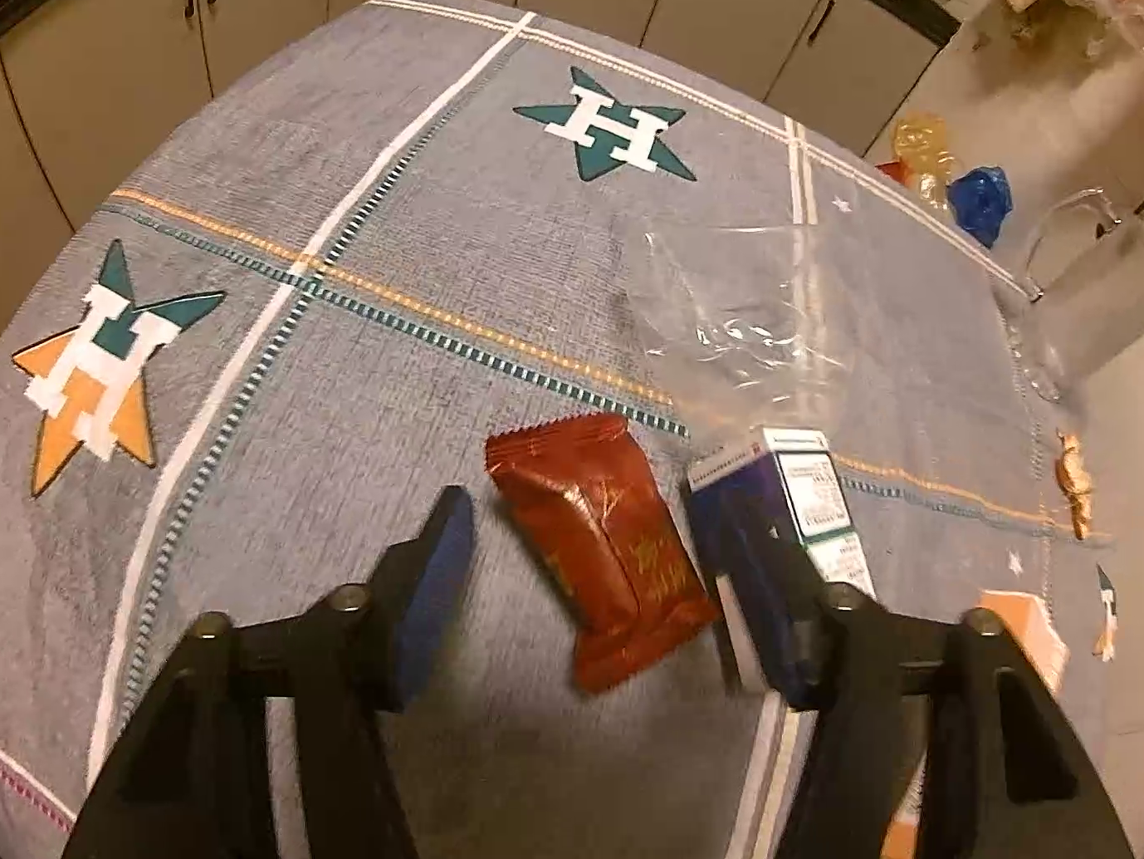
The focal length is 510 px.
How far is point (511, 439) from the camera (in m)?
0.13
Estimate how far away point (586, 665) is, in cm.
11.6
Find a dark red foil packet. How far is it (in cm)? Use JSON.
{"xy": [600, 550], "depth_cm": 12.1}
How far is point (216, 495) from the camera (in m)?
0.12
